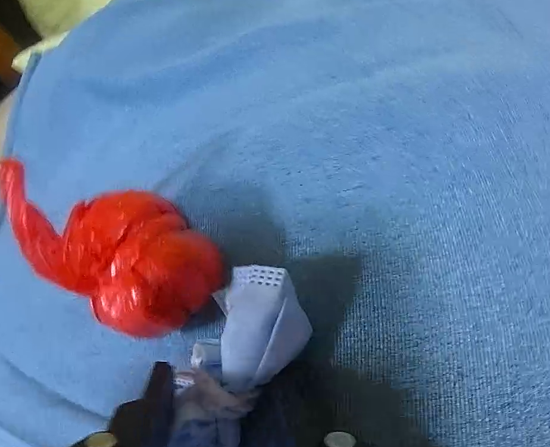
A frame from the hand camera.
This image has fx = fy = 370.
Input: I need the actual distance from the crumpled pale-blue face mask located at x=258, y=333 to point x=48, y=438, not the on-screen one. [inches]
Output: ~5.0 inches
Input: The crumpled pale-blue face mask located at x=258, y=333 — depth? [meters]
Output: ~0.099 meters
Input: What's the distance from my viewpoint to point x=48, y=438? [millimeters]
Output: ~127 millimeters
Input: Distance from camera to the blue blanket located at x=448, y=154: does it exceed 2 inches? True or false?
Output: true
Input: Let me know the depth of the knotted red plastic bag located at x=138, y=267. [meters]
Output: ~0.117 meters
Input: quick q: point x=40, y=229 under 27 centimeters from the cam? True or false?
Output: true
